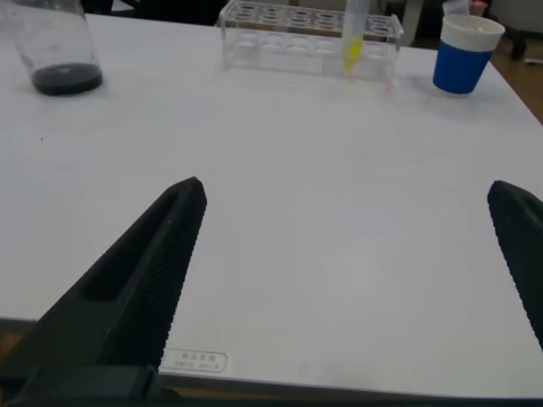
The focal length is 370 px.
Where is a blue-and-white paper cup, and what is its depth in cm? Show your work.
Location: (472, 33)
Opposite edges: (439, 50), (489, 59)
Size in pixels = sqrt((489 - 439)**2 + (59 - 50)**2) = 51 px
Actual size ~ 6.4 cm
Depth = focal length * actual size / size in pixels = 370 * 6.4 / 51 = 46.4 cm
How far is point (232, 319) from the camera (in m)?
0.24
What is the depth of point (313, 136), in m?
0.41
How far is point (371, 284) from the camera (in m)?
0.27
